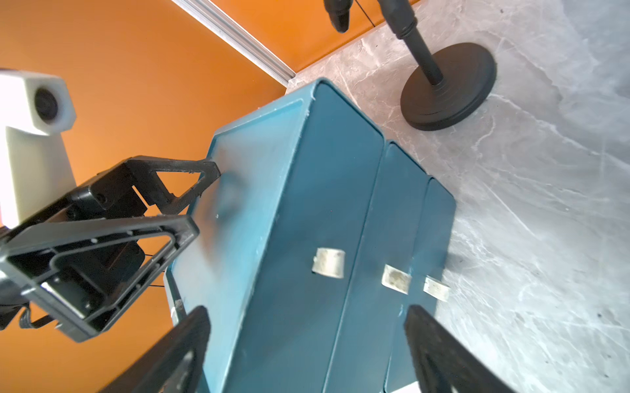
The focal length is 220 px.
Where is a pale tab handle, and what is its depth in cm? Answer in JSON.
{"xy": [327, 261], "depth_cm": 12.5}
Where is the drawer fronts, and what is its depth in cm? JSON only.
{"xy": [324, 203], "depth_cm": 13.2}
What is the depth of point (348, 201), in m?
0.143
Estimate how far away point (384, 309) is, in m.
0.174
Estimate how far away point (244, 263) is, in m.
0.130
